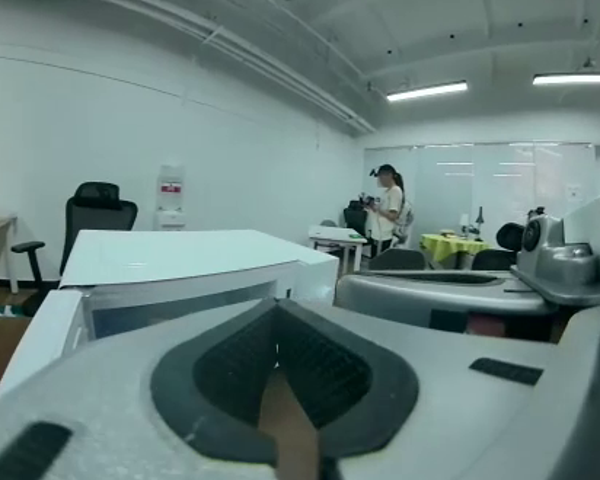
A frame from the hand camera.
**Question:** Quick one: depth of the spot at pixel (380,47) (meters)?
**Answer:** Roughly 2.602 meters from the viewpoint.

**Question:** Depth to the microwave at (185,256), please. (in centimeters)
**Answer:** About 32.9 centimeters from the camera.

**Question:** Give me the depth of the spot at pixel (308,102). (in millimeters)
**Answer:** Maybe 3262 millimeters.

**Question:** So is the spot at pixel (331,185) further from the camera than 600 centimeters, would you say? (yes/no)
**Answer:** No.

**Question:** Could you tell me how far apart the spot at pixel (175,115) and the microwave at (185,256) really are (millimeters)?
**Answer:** They're about 2329 millimeters apart.

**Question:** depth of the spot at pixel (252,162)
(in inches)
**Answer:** About 106.6 inches.

